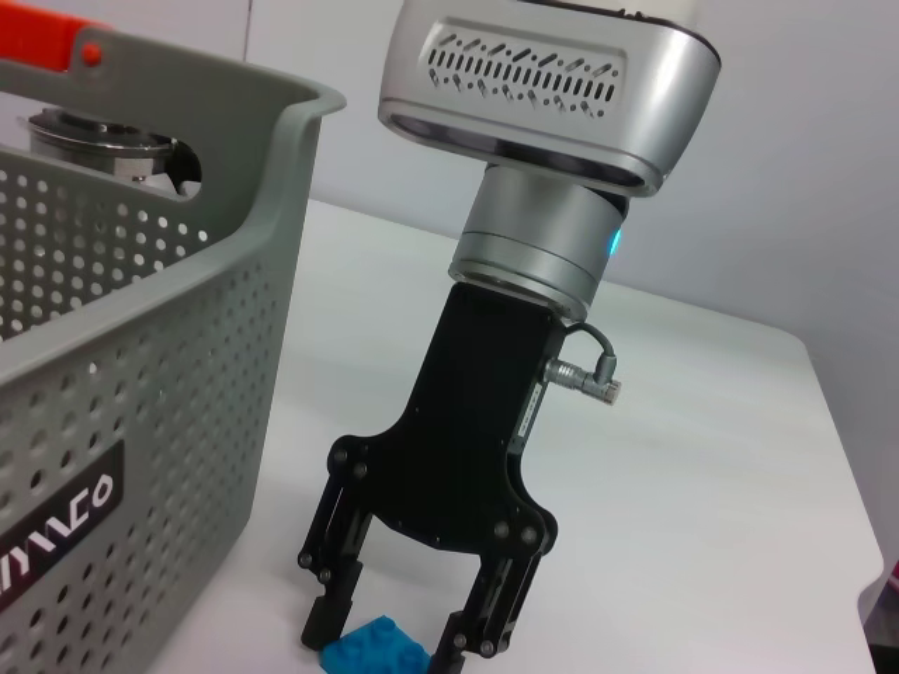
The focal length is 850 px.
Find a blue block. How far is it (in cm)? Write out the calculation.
Position in the image: (375, 649)
Endpoints: (329, 645), (419, 645)
Apparent span = 419 - 329 = 90 px
Actual span ≈ 3.4 cm
Depth = focal length * actual span / apparent span = 850 * 3.4 / 90 = 32.1 cm
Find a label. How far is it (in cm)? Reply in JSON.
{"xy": [38, 541], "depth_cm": 20.2}
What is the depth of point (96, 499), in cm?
22.2
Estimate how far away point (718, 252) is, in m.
0.824
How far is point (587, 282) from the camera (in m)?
0.299
